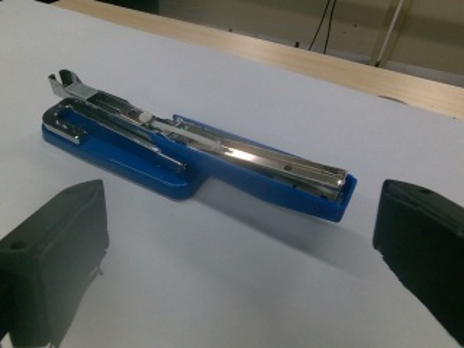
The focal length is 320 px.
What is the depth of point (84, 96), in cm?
21.3
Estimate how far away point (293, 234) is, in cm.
17.2
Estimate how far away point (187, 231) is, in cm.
17.5
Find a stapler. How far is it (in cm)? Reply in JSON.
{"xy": [195, 148], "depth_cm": 17.6}
